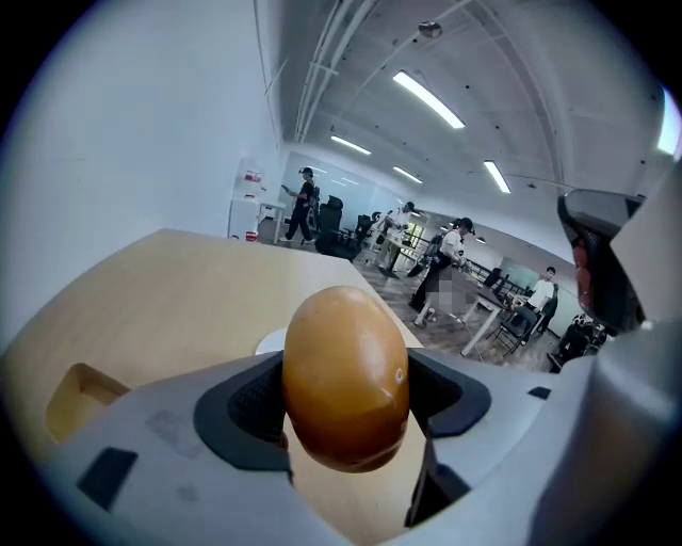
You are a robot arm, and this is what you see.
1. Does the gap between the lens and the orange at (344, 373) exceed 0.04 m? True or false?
True.
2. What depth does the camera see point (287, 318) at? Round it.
Roughly 0.4 m from the viewpoint.
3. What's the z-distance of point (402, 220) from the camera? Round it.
3.1 m.
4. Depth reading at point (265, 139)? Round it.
It's roughly 1.9 m from the lens.
